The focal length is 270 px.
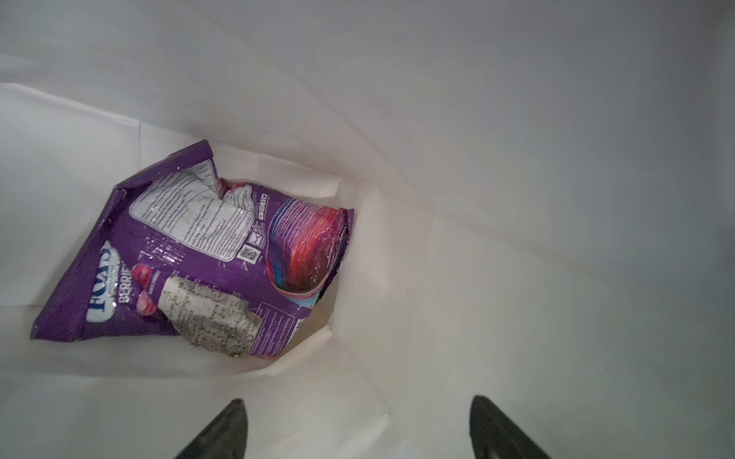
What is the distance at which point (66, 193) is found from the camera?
0.169 metres

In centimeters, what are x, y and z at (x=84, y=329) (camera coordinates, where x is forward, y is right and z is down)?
(15.0, -16.8, 5.5)

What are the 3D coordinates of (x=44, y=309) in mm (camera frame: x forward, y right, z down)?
(143, -184, 42)

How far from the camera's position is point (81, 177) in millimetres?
176

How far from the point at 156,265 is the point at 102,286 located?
0.029 meters

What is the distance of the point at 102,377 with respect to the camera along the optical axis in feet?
0.479

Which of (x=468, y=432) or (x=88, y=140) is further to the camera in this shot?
(x=88, y=140)

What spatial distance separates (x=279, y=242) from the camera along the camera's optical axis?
0.196 m

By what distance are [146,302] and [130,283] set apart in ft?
0.050

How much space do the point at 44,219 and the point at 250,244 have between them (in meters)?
0.120

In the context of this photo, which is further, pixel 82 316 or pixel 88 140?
pixel 88 140

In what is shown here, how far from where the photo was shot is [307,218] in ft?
0.676

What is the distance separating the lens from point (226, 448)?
0.230 feet

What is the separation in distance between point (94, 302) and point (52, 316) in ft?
0.059

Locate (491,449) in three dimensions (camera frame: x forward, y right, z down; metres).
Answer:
(0.074, 0.036, 0.059)

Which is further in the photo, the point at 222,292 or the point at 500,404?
the point at 222,292

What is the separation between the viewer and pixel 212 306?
0.178 m

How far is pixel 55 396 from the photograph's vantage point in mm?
133

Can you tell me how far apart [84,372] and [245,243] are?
110 mm

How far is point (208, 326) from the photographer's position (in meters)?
0.177
